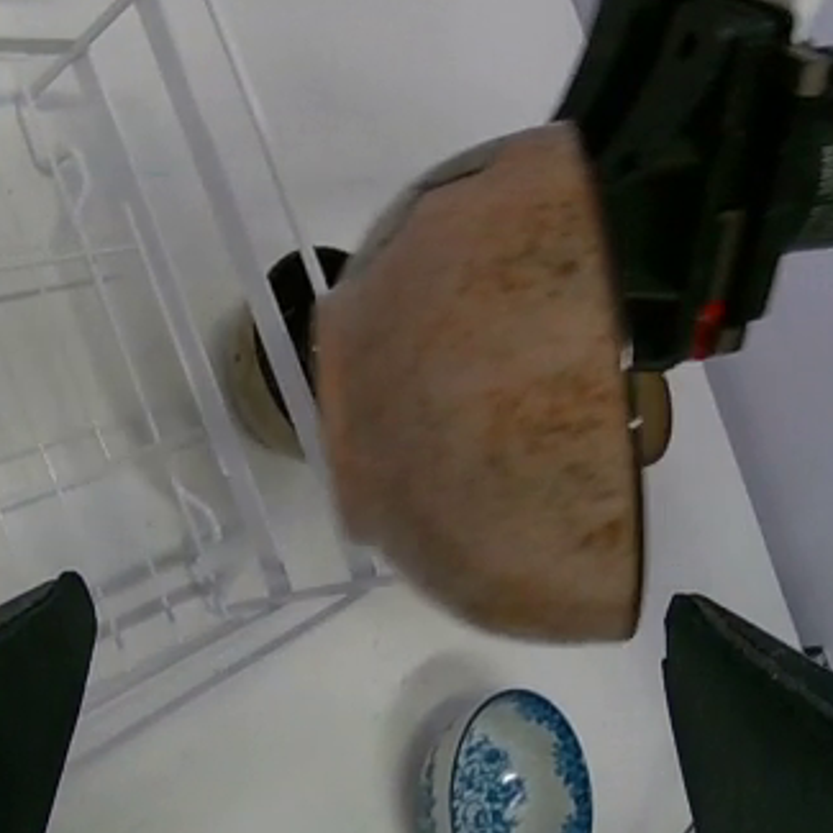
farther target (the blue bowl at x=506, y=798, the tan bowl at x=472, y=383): the blue bowl
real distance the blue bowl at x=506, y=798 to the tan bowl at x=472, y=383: 42.5 centimeters
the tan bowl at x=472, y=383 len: 10.4 centimeters
